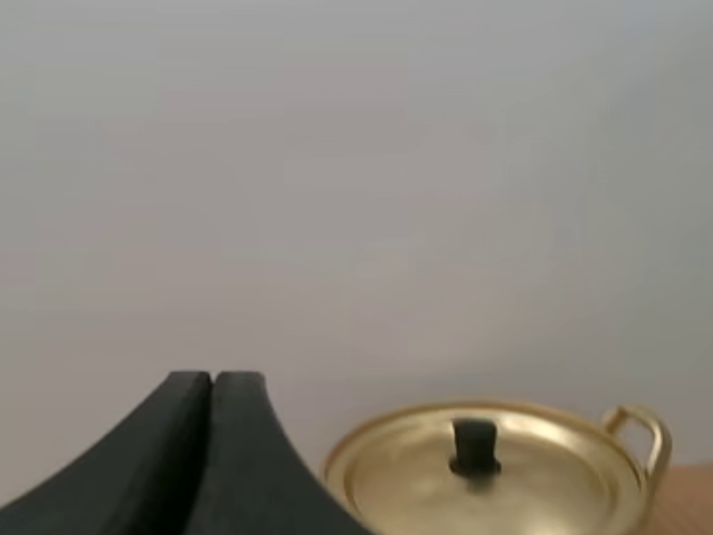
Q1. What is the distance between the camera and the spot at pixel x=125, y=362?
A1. 49.7 cm

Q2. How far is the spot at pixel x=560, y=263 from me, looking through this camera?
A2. 51.4 cm

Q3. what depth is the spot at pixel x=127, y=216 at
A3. 46.9 cm

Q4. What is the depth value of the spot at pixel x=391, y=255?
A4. 49.9 cm

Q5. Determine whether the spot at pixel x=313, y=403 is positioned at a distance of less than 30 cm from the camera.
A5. No

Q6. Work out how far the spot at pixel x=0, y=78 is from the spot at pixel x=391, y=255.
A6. 26.7 cm

